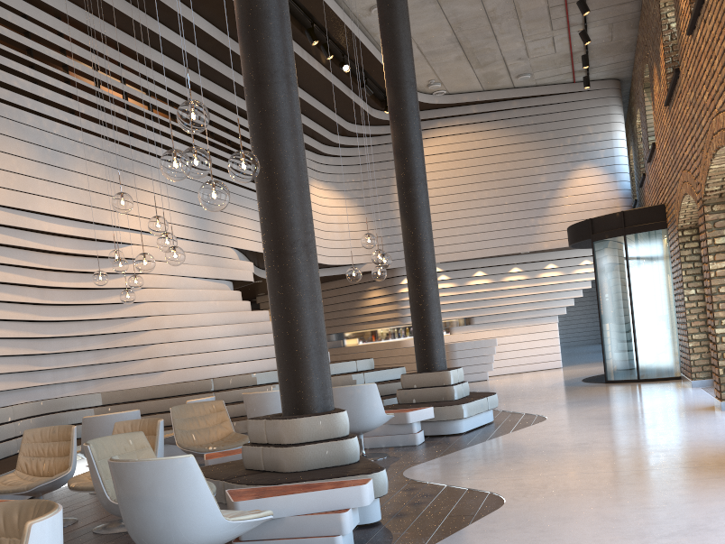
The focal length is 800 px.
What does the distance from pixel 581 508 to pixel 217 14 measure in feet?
28.8

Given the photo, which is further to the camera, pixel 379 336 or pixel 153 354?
pixel 379 336

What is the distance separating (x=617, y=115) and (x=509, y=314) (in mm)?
4888

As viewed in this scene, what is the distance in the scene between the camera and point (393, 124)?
32.7 ft

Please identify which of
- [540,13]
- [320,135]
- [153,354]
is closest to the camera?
[153,354]

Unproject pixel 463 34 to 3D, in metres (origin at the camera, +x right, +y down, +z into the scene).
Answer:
(1.70, -3.98, 14.19)

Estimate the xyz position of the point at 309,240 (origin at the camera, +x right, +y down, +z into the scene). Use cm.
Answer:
(-37, -21, 558)

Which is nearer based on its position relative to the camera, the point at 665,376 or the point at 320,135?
the point at 665,376

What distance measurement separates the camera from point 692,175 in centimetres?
932

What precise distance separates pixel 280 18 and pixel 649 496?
398 centimetres

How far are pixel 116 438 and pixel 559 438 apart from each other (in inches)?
177

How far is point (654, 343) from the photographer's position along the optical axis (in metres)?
12.8

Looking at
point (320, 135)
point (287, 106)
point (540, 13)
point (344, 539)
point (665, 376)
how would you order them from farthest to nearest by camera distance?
point (320, 135)
point (540, 13)
point (665, 376)
point (287, 106)
point (344, 539)

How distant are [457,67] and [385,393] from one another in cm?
748

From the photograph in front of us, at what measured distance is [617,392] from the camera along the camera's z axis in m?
11.6

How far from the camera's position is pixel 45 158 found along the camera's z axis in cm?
860

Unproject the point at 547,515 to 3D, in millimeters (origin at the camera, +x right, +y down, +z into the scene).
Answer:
(1115, 1455, 4652)

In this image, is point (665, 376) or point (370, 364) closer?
point (370, 364)

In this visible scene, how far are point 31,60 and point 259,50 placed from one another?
167 inches

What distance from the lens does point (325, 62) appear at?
1411 cm

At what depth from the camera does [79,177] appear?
9.13m

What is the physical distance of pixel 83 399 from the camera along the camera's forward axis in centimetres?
966

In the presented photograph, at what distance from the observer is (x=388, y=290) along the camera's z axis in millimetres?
18344
